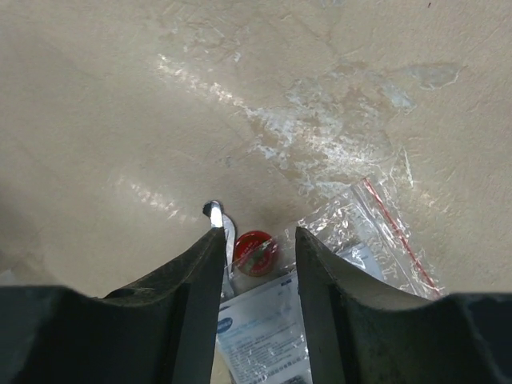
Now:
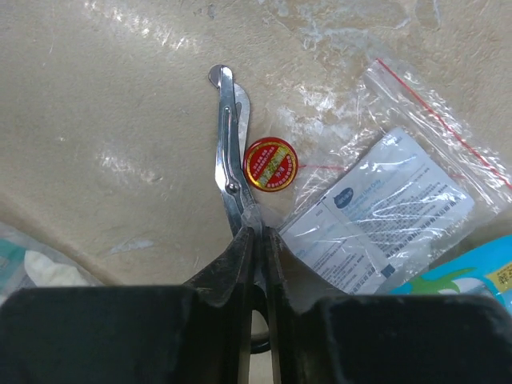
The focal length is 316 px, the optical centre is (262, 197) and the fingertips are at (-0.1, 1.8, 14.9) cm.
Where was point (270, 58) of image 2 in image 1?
[270, 199]
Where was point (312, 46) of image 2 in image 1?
[305, 193]
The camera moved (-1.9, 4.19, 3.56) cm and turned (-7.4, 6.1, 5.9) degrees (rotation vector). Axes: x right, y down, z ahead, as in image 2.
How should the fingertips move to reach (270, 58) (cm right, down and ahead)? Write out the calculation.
Match in image 1: (270, 199)
Lens distortion: small
Corrected for the turn = (270, 199) rotated by (7.4, -6.1, -5.9) degrees = (234, 159)
Parallax in y = 159 - 58 = 101 px
Pixels from centre = 159 - 197 = -38 px
Depth = (focal length * move down - pixels from centre * move ahead) / parallax = (316 * 4.19 - (-38) * 3.56) / 101 = (1324.04 - (-135.28)) / 101 = 1459.32 / 101 = 14.4 cm
Right of the camera = (x - centre x) * depth / focal length = (270 - 262) * 14.4 / 316 = 0.4 cm
Down from the camera = (y - centre y) * depth / focal length = (58 - 197) * 14.4 / 316 = -6.3 cm
Offset = (right, down, depth) - fingertips = (0.4, -6.3, 14.4) - (-0.1, 1.8, 14.9) = (0.5, -8.1, -0.5) cm
Would closing now pinch that exact spot? no
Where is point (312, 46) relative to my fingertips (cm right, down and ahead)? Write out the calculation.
Match in image 1: (305, 193)
Lens distortion: small
Corrected for the turn = (305, 193) rotated by (7.4, -6.1, -5.9) degrees = (269, 149)
Parallax in y = 149 - 46 = 103 px
Pixels from centre = 149 - 197 = -48 px
Depth = (focal length * move down - pixels from centre * move ahead) / parallax = (316 * 4.19 - (-48) * 3.56) / 103 = (1324.04 - (-170.88)) / 103 = 1494.92 / 103 = 14.5 cm
Right of the camera = (x - centre x) * depth / focal length = (312 - 262) * 14.5 / 316 = 2.3 cm
Down from the camera = (y - centre y) * depth / focal length = (46 - 197) * 14.5 / 316 = -6.9 cm
Offset = (right, down, depth) - fingertips = (2.3, -6.9, 14.5) - (-0.1, 1.8, 14.9) = (2.4, -8.7, -0.4) cm
Would closing now pinch that exact spot? no
